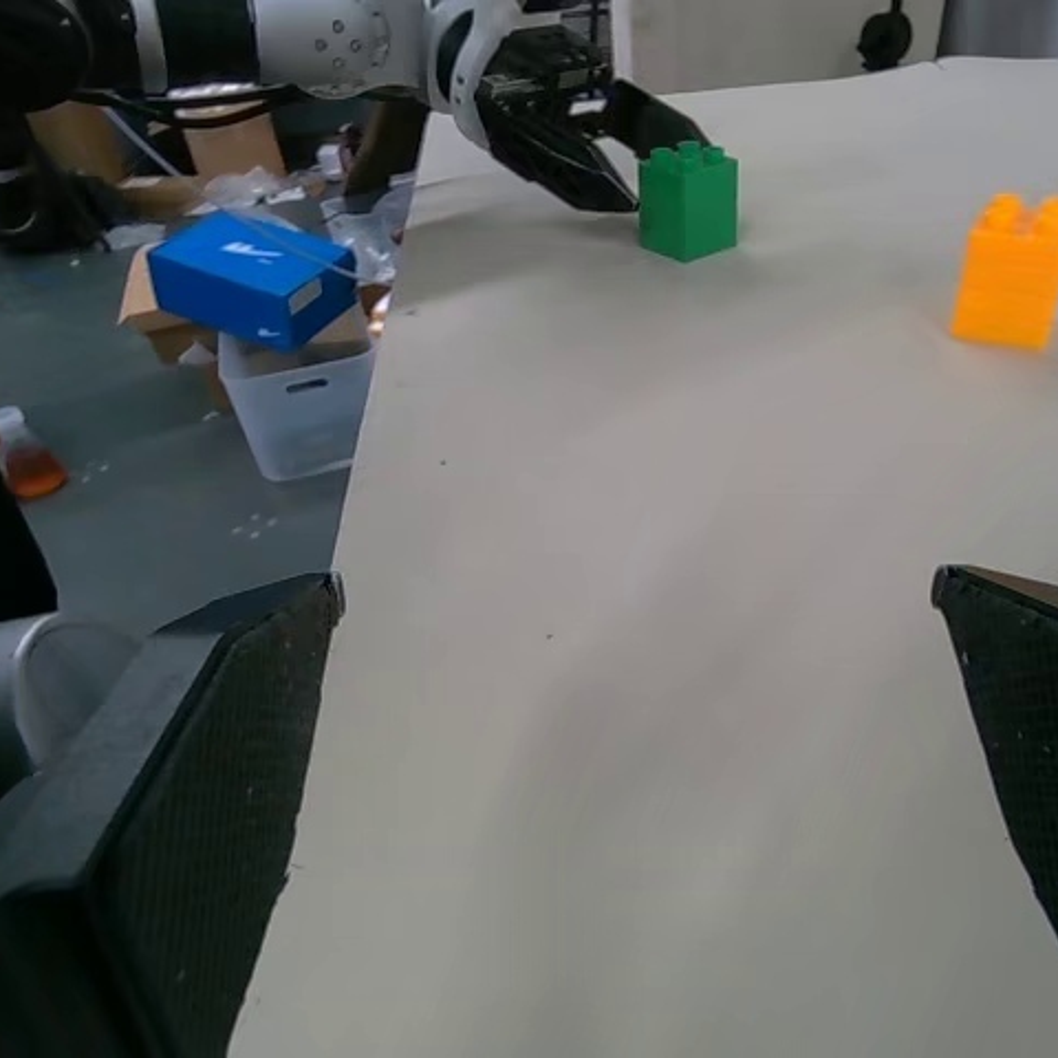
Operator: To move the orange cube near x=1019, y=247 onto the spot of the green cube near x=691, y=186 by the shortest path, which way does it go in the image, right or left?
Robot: left
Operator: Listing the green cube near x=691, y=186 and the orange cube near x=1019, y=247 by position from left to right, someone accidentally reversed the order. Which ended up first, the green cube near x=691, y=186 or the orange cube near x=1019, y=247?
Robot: the orange cube
